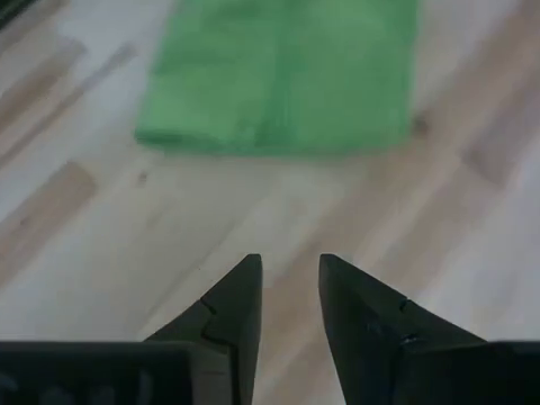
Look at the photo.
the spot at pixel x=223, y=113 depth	28.9 cm
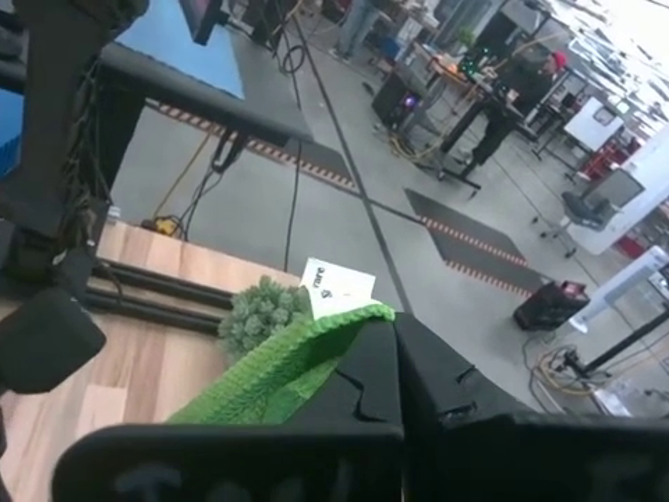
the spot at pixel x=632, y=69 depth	495.3 cm
